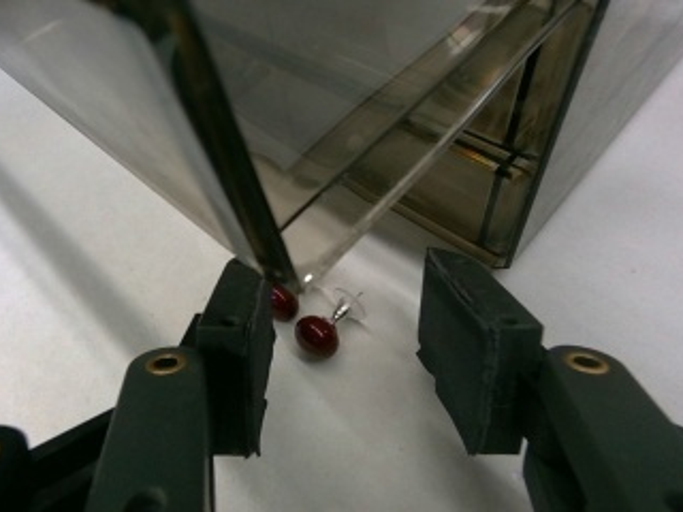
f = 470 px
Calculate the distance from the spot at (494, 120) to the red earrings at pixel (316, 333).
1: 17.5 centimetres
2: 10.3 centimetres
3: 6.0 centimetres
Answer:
3
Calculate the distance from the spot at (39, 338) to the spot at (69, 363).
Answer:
1.5 centimetres
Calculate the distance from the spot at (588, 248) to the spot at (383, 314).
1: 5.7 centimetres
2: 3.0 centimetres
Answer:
1
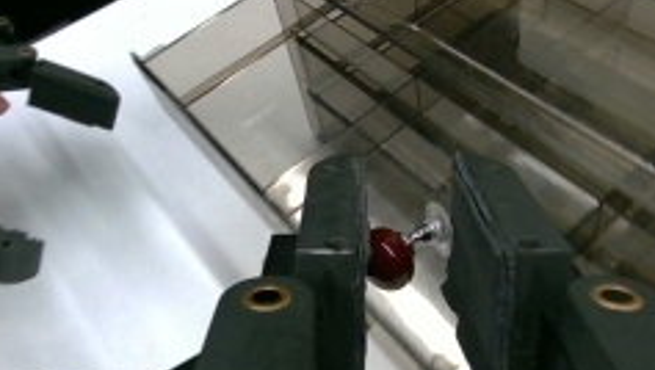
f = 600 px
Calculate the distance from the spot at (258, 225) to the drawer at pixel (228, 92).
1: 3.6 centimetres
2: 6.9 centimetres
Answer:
2
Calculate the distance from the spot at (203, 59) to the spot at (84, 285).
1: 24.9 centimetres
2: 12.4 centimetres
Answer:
2
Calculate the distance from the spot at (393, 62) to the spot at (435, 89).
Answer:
1.9 centimetres
